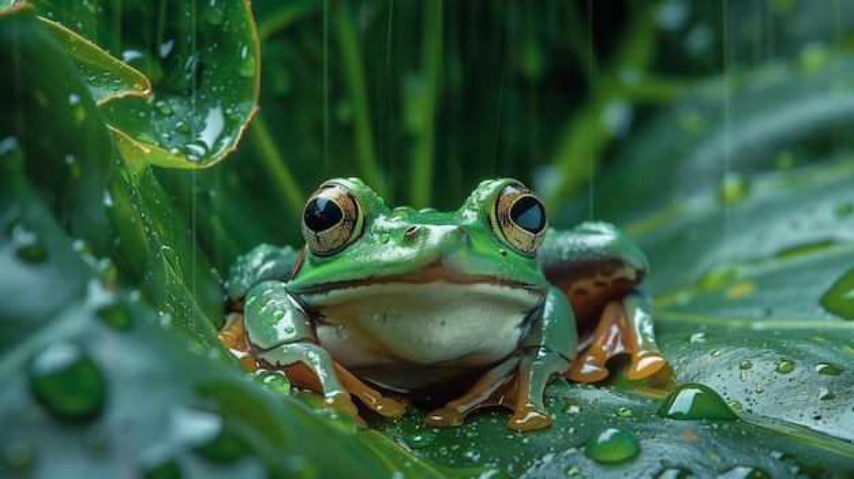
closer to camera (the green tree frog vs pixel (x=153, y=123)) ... The green tree frog
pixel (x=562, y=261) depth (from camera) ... 17.9 cm
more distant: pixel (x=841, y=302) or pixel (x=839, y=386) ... Pixel (x=841, y=302)
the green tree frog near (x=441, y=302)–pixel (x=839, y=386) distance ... 4.2 cm
